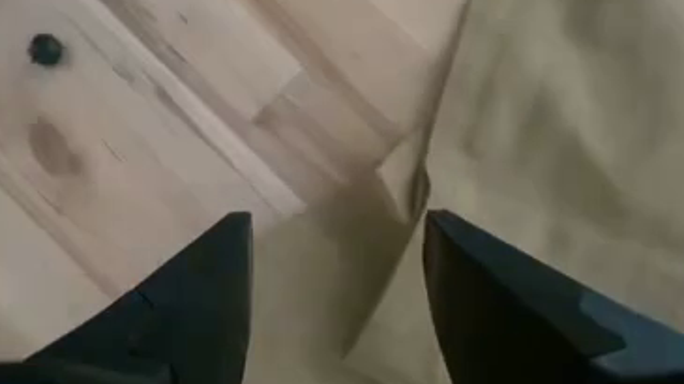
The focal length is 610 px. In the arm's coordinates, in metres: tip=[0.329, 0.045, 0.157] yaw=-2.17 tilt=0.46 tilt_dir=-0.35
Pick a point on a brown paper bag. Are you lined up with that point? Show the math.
Brown paper bag: at (578, 75)
Going straight down, the gripper lands at: (357, 204)
Error right in the image ≈ 0.096 m
Error up in the image ≈ 0.057 m
Image right, in the arm's axes = (cos(yaw), sin(yaw)) = (cos(-2.17), sin(-2.17)) = (-0.564, -0.826)
Image up, in the arm's axes = (-sin(yaw), cos(yaw)) = (0.826, -0.564)
Move = error right × image right + error up × image up = 0.096 × (-0.564, -0.826) + 0.057 × (0.826, -0.564) = (-0.007, -0.111) m
New position = tip + move = (0.329, 0.045) + (-0.007, -0.111) = (0.322, -0.066) m
Length of the move = √((-0.007)² + (-0.111)²) = 0.111 m
Lined up (within 0.02 m)? 0.111 ≥ 0.02, so no
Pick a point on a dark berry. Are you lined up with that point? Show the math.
Dark berry: at (47, 51)
Going straight down, the gripper lands at: (357, 204)
Error right in the image ≈ -0.142 m
Error up in the image ≈ 0.070 m
Image right, in the arm's axes = (cos(yaw), sin(yaw)) = (cos(-2.17), sin(-2.17)) = (-0.564, -0.826)
Image up, in the arm's axes = (-sin(yaw), cos(yaw)) = (0.826, -0.564)
Move = error right × image right + error up × image up = -0.142 × (-0.564, -0.826) + 0.070 × (0.826, -0.564) = (0.138, 0.078) m
New position = tip + move = (0.329, 0.045) + (0.138, 0.078) = (0.467, 0.123) m
Length of the move = √(0.138² + 0.078²) = 0.159 m
Lined up (within 0.02 m)? 0.159 ≥ 0.02, so no
